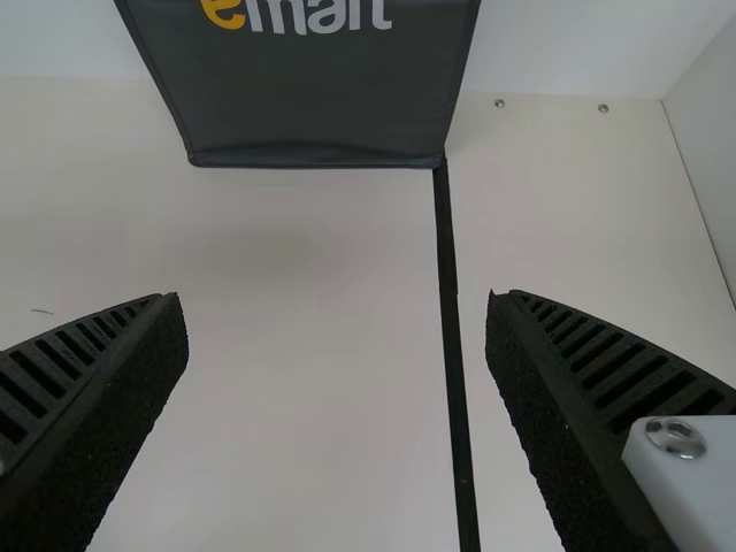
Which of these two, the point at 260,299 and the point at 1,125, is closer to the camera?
the point at 260,299

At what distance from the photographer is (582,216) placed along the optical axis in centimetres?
52.2

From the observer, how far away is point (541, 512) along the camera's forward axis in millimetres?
391

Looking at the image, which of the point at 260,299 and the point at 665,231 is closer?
the point at 260,299

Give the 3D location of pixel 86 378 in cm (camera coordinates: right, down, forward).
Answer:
(-5.0, 1.8, 7.9)

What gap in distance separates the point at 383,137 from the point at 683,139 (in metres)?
0.387

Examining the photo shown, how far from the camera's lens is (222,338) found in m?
0.441

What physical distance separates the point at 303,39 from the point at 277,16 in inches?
1.11

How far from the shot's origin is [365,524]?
14.95 inches

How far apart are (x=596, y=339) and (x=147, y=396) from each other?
92mm

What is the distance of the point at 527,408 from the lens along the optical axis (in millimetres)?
90

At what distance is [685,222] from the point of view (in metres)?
0.527

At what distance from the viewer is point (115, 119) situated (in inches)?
21.64

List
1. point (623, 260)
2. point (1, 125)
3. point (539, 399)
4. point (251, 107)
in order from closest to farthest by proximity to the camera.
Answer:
point (539, 399), point (251, 107), point (623, 260), point (1, 125)

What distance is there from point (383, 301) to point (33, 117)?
19.04 inches

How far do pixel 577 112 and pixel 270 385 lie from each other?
515 millimetres

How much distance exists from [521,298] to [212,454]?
1.216 ft

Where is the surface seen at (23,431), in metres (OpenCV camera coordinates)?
(-0.053, 0.024, 0.068)

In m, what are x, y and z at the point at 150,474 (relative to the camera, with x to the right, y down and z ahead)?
(-0.190, 0.172, 0.388)

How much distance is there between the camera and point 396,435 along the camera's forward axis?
1.349 feet

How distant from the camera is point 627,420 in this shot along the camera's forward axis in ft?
0.238

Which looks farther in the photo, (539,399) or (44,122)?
(44,122)

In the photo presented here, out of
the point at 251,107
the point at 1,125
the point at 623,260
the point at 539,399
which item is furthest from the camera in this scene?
the point at 1,125
